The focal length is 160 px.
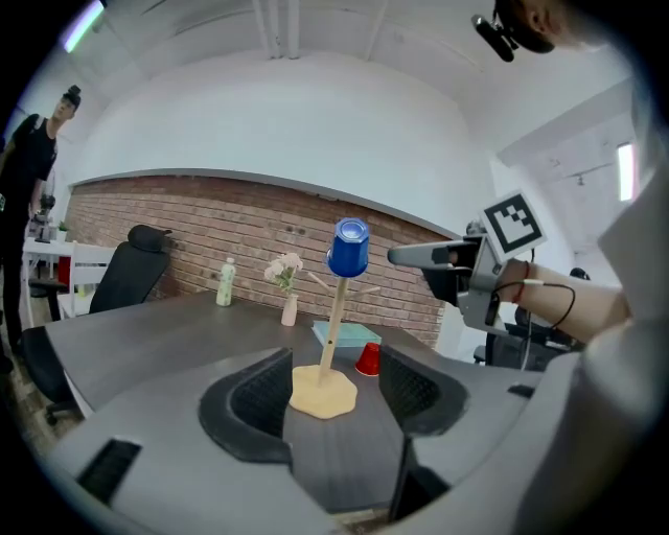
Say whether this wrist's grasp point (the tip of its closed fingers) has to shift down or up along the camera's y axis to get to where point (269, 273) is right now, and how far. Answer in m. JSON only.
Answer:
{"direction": "up", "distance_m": 0.032}

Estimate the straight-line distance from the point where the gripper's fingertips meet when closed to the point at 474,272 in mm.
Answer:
146

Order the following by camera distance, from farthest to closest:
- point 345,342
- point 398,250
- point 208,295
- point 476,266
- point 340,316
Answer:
point 208,295, point 345,342, point 340,316, point 398,250, point 476,266

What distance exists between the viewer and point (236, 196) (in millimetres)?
818

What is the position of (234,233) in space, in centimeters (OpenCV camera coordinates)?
(-59.3, -19.8, 81.6)

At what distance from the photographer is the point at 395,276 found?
93.6 cm

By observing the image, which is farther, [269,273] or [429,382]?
[269,273]

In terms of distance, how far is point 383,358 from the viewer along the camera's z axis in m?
0.090

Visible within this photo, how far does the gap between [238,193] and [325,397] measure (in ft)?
3.508

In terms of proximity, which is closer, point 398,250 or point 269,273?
point 398,250

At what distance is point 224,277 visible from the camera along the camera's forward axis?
62.2cm

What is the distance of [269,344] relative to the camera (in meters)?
0.438

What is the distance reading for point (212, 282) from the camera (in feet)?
2.592

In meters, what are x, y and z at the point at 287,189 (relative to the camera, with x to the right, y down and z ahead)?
(-0.288, -0.464, 0.859)

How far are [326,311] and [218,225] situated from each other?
0.828m

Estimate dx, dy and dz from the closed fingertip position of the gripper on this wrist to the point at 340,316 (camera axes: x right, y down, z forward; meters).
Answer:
(-0.001, 0.041, 0.187)

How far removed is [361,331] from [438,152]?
1.287 meters

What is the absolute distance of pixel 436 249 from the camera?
163 mm

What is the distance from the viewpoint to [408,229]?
95.4cm

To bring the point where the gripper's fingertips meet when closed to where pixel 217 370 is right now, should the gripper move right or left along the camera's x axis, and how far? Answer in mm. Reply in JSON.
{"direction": "left", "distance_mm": 57}

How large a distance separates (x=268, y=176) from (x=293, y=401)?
920mm

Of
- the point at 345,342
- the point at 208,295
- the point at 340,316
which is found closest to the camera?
the point at 340,316

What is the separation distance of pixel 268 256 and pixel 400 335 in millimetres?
850

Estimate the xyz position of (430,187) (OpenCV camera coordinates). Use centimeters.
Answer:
(58.3, -49.9, 83.6)

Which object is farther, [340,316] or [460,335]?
[460,335]

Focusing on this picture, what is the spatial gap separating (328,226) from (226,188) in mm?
698

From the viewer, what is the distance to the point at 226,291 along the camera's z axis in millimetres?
627
